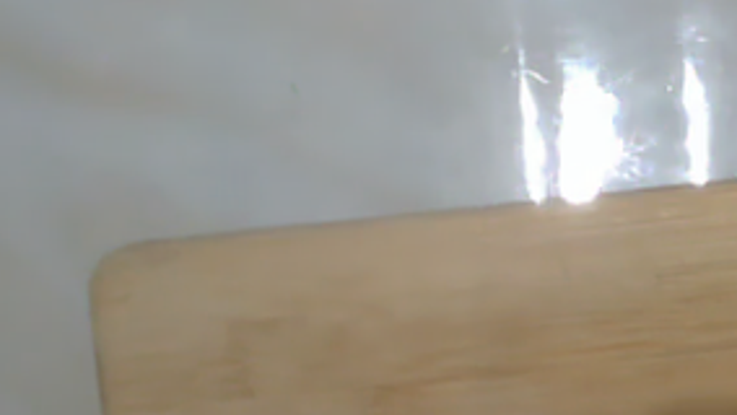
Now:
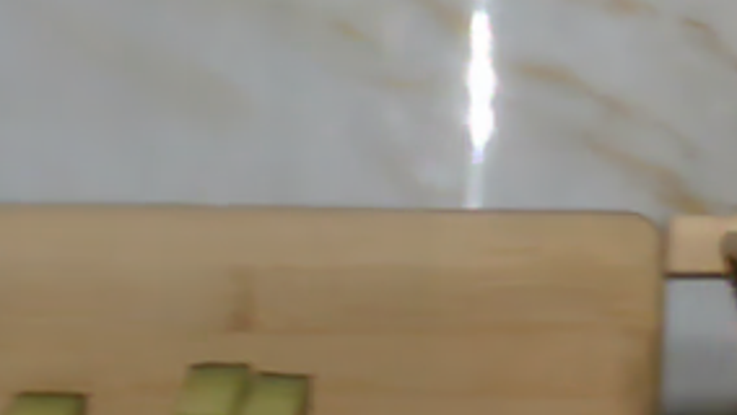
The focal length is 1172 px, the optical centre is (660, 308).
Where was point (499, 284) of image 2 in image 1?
out of view
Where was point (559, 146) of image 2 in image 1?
out of view
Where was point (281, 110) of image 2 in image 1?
out of view
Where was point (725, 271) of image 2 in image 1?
out of view
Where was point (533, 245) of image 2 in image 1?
out of view
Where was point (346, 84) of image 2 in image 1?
out of view
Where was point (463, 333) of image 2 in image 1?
out of view
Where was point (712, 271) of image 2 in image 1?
out of view
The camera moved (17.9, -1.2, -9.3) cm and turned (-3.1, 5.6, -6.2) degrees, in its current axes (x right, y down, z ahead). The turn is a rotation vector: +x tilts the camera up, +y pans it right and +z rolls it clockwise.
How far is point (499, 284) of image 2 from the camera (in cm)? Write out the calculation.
In image 1: out of view, so can't triangulate
Depth by eye ≈ 37.3 cm
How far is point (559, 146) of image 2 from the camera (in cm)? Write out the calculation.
In image 1: out of view, so can't triangulate
Depth by eye ≈ 39.1 cm
